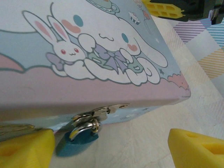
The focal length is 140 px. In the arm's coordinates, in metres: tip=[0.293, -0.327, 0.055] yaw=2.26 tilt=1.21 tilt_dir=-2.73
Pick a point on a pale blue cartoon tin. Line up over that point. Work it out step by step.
Pale blue cartoon tin: at (104, 52)
Where the gripper would land: (85, 147)
Gap right in the image ≈ -0.031 m, ignoring height (the point only appears right of the landing spot because of the viewpoint)
Gap up in the image ≈ 0.029 m
Image right, in the arm's axes = (cos(yaw), sin(yaw)) = (cos(2.26), sin(2.26)) = (-0.636, 0.772)
Image up, in the arm's axes = (-sin(yaw), cos(yaw)) = (-0.772, -0.636)
Move = gap right × image right + gap up × image up = -0.031 × (-0.636, 0.772) + 0.029 × (-0.772, -0.636) = (-0.003, -0.042) m
Target = tip + move = (0.293, -0.327) + (-0.003, -0.042) = (0.290, -0.369) m
Distance to move = √((-0.003)² + (-0.042)²) = 0.042 m
Already lined up (within 0.02 m)? 0.042 ≥ 0.02, so no
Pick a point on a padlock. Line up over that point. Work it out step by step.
Padlock: at (75, 141)
Where the gripper would land: (85, 147)
Gap right in the image ≈ -0.019 m
Gap up in the image ≈ -0.004 m
Image right, in the arm's axes = (cos(yaw), sin(yaw)) = (cos(2.26), sin(2.26)) = (-0.636, 0.772)
Image up, in the arm's axes = (-sin(yaw), cos(yaw)) = (-0.772, -0.636)
Move = gap right × image right + gap up × image up = -0.019 × (-0.636, 0.772) + (-0.004) × (-0.772, -0.636) = (0.015, -0.012) m
Target = tip + move = (0.293, -0.327) + (0.015, -0.012) = (0.308, -0.339) m
Distance to move = √(0.015² + (-0.012)²) = 0.019 m
Already lined up (within 0.02 m)? 0.019 < 0.02, so yes
